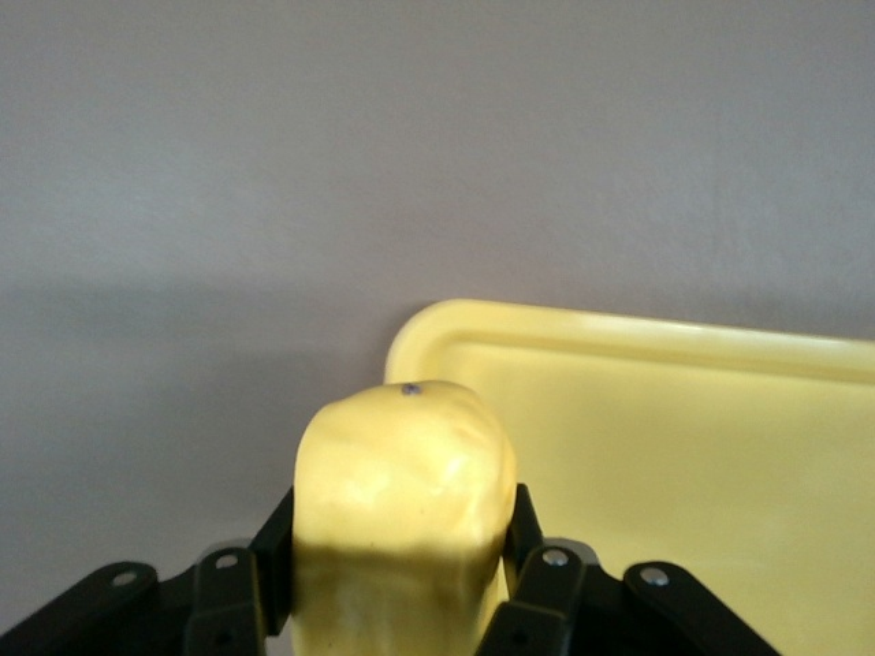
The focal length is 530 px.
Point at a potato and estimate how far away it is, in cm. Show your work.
Pixel: (405, 513)
Opposite edges: (293, 518), (512, 518)
Span in the image = 512 - 293 = 219 px
Physical span ≈ 5.4 cm
Distance from the camera = focal length * physical span / span in the image = 530 * 5.4 / 219 = 13.1 cm
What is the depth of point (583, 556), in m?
0.123
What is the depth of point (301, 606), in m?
0.128
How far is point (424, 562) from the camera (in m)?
0.123
